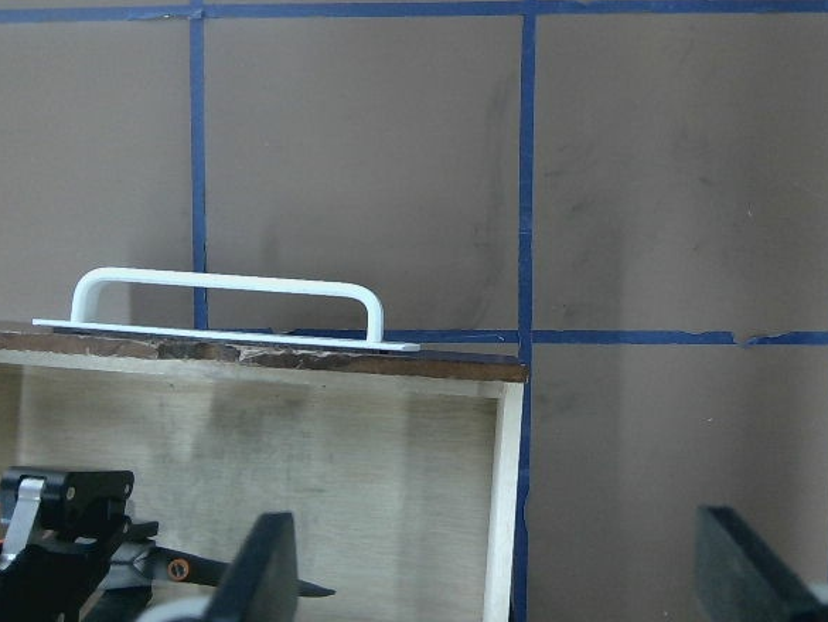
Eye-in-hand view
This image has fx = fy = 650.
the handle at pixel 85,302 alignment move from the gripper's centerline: 21.3 cm to the left, 2.8 cm up.
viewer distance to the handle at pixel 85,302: 36.8 cm.
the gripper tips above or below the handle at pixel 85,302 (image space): Below.
